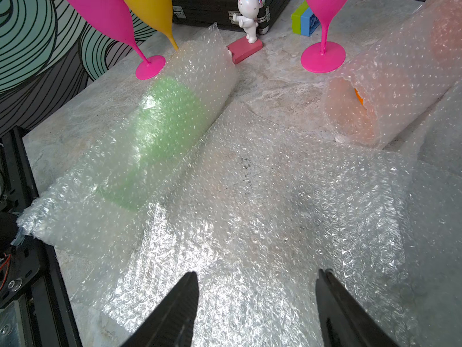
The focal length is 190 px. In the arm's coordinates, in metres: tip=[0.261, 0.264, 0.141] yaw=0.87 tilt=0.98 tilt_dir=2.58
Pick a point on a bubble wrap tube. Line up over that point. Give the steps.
Bubble wrap tube: pixel (162, 129)
Going straight down, the gripper lands at: (276, 285)
Error right in the picture ~ -0.131 m
Error up in the picture ~ 0.165 m
Picture right, in the arm's axes = (cos(yaw), sin(yaw)) = (cos(0.87), sin(0.87)) = (0.645, 0.764)
Picture up, in the arm's axes = (-sin(yaw), cos(yaw)) = (-0.764, 0.645)
Move = error right * picture right + error up * picture up = -0.131 * (0.645, 0.764) + 0.165 * (-0.764, 0.645) = (-0.211, 0.006) m
Target = tip + move = (0.261, 0.264) + (-0.211, 0.006) = (0.050, 0.270) m
Length of the move = sqrt((-0.211)**2 + 0.006**2) = 0.211 m
Lined up before the move (within 0.02 m)? 0.211 >= 0.02, so no
